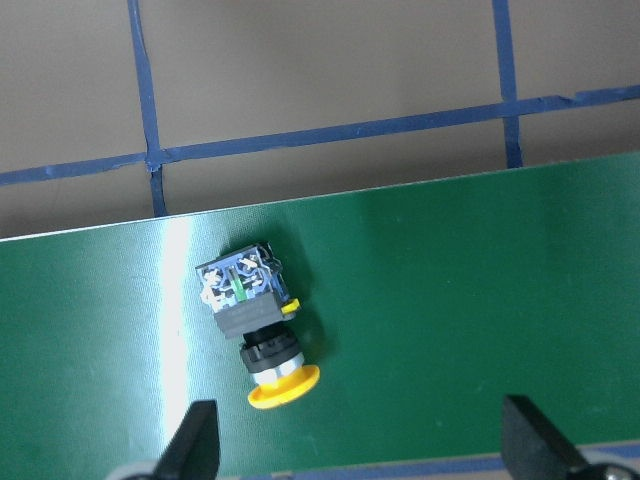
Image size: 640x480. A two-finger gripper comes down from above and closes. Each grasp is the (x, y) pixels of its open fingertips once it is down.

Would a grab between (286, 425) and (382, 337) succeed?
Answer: No

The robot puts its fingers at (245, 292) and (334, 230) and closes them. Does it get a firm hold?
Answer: No

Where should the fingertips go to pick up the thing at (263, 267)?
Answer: [[212, 345], [318, 292]]

